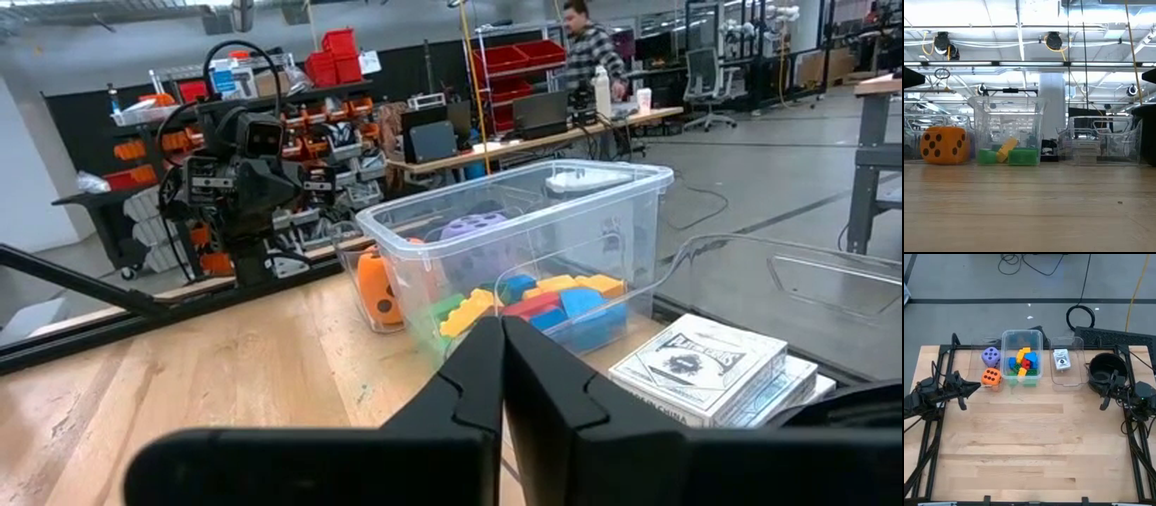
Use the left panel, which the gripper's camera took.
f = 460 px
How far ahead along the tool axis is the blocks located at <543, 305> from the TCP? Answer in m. roughly 0.235 meters
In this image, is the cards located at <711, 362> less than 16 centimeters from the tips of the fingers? no
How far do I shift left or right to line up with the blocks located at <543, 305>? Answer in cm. right by 6.3 centimeters
